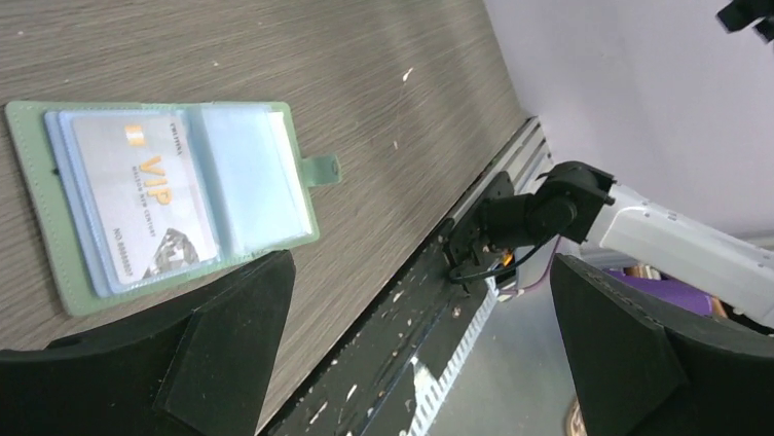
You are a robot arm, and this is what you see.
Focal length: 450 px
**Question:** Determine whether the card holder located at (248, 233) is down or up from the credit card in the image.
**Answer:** Down.

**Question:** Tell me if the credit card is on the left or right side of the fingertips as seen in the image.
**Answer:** Left.

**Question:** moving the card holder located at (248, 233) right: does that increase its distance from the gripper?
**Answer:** No.

